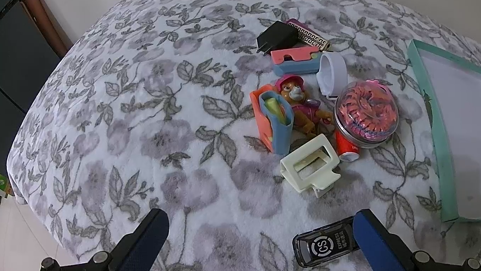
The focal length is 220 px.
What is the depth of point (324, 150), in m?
0.208
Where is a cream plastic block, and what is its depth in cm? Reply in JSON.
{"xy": [320, 180], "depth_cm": 19.7}
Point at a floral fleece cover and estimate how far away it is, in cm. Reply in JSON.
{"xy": [141, 121], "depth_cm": 27.2}
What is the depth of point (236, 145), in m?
0.243
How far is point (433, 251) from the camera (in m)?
0.165
